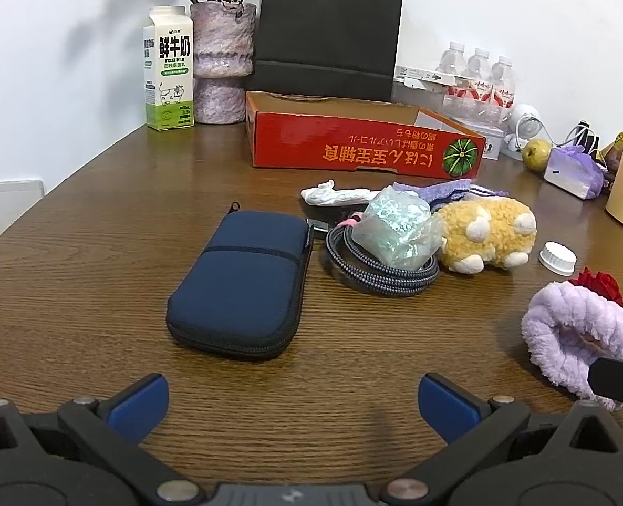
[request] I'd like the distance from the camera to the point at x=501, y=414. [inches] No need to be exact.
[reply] 3 inches
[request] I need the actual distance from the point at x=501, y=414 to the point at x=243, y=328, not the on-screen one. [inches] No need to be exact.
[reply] 5 inches
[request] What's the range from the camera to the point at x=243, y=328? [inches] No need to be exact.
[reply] 7 inches
